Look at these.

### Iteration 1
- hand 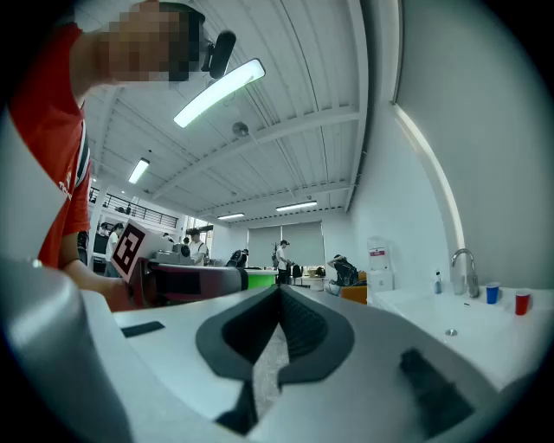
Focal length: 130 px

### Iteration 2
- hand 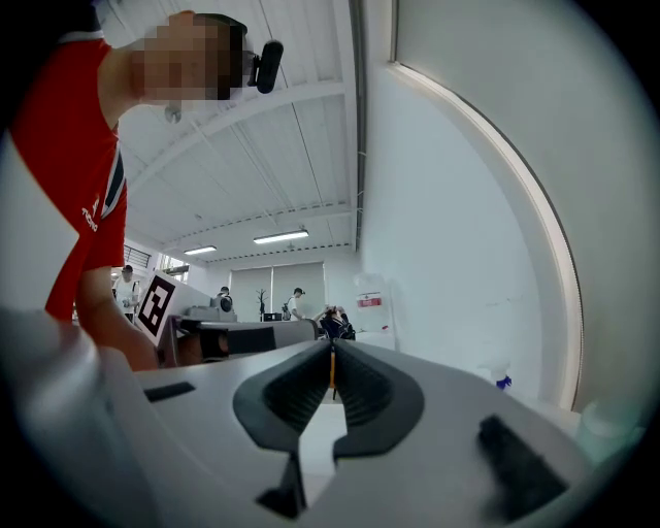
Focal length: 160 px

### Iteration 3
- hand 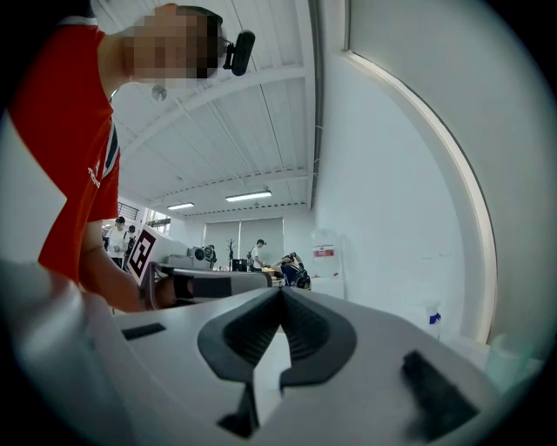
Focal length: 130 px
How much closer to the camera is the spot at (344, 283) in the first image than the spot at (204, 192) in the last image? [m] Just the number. 0.97
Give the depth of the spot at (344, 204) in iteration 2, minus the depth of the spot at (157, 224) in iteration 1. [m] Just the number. -2.10
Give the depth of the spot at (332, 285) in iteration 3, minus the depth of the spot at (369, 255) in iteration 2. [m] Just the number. -1.40
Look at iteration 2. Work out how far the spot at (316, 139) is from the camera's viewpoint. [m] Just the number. 1.60
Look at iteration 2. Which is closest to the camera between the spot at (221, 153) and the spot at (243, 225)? spot at (221, 153)
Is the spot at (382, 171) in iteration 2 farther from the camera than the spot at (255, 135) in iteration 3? No.
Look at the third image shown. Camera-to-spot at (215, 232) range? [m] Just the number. 4.70
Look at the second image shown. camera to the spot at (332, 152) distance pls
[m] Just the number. 1.78
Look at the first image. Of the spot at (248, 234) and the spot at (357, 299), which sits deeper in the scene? spot at (248, 234)
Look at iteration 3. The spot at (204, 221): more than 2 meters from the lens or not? Yes.
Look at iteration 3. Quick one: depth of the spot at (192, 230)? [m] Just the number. 4.82
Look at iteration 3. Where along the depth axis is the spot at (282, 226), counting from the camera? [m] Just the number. 4.37
